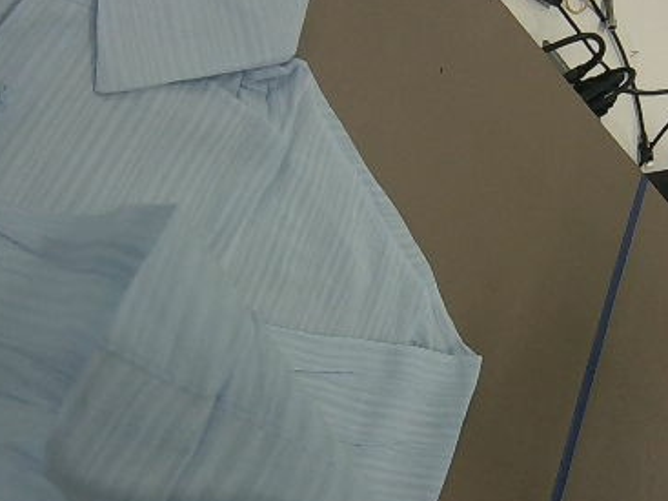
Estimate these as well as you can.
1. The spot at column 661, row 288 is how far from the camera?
64.4 cm.
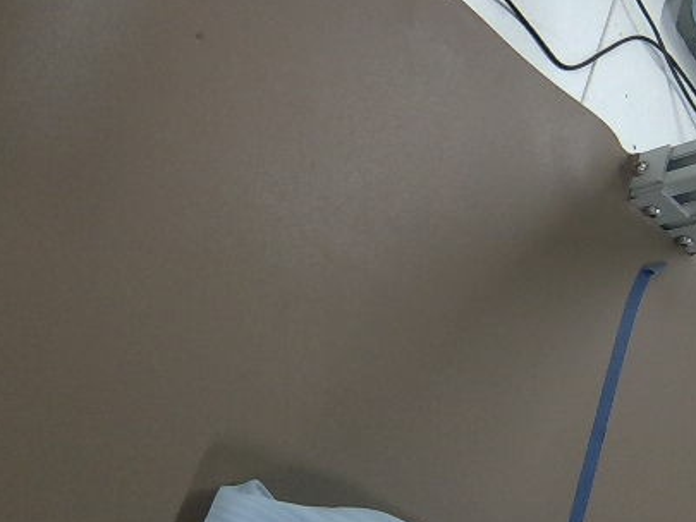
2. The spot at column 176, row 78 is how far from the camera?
31.9 cm.
